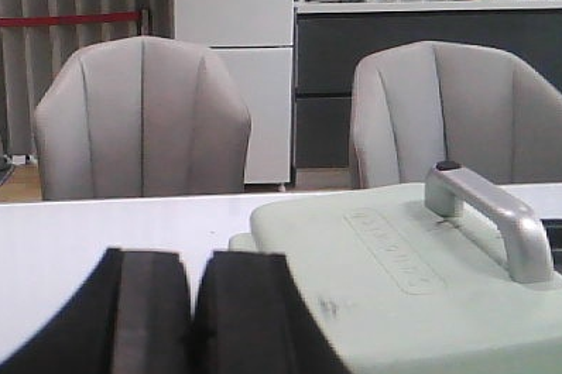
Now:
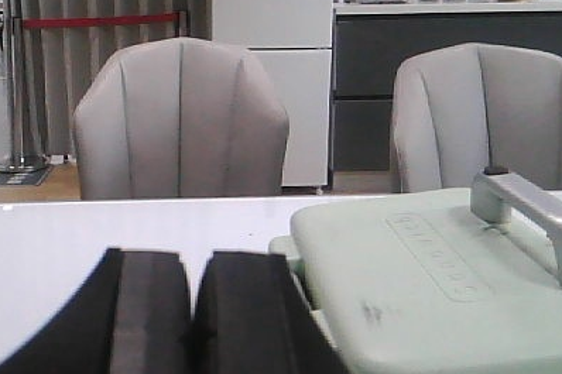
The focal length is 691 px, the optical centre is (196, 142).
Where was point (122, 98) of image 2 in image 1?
[83, 97]
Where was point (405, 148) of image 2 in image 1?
[364, 145]
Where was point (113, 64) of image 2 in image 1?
[74, 63]
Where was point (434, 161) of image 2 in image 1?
[392, 157]
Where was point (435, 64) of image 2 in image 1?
[392, 61]
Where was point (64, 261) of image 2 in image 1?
[25, 263]
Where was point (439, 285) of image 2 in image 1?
[395, 279]
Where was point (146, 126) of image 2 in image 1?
[108, 125]
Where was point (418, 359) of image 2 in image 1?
[374, 351]
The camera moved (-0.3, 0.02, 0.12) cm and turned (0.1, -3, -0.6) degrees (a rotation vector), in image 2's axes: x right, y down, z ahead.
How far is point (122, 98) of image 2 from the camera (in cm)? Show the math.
Match in image 1: (83, 97)
Lens distortion: small
With the camera's turn undone = (83, 97) rotated by (-0.1, 3, 0.6) degrees = (120, 98)
Parallax in x = 120 − 122 = -2 px, too small to triangulate
Depth ≈ 160.3 cm
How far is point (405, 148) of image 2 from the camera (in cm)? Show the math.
Match in image 1: (364, 145)
Lens distortion: small
With the camera's turn undone = (364, 145) rotated by (-0.1, 3, 0.6) degrees = (403, 148)
Parallax in x = 403 − 405 = -2 px, too small to triangulate
Depth ≈ 129.3 cm
